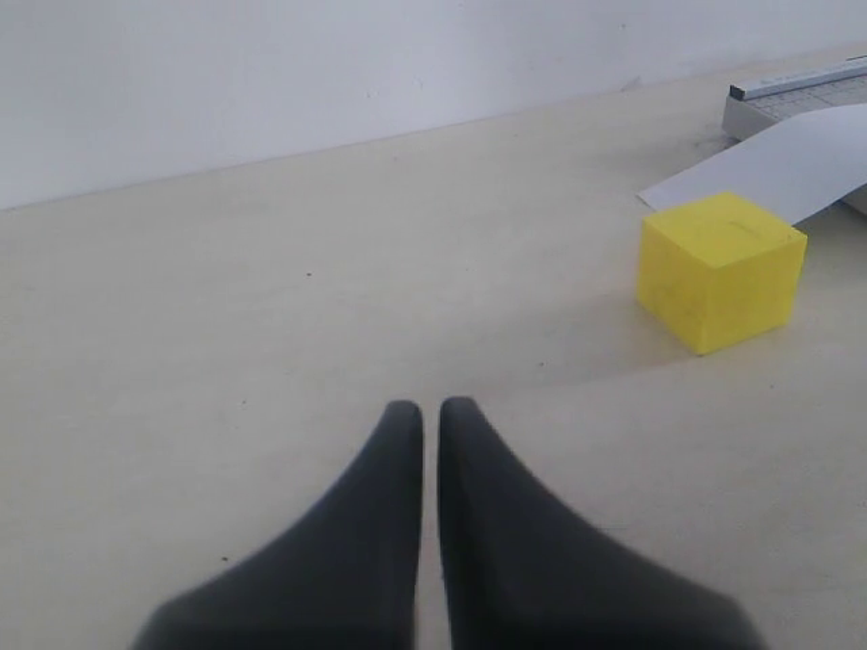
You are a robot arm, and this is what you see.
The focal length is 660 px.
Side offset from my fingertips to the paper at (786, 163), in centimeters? Roughly 24.2 centimeters right.
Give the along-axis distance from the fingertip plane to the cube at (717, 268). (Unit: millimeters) 223 millimeters in the pointing direction.
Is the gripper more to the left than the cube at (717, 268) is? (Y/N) Y
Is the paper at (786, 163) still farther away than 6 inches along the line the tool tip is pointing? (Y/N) Y
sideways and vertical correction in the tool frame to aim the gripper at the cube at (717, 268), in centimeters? Move 14.4 centimeters right and 3.5 centimeters down.
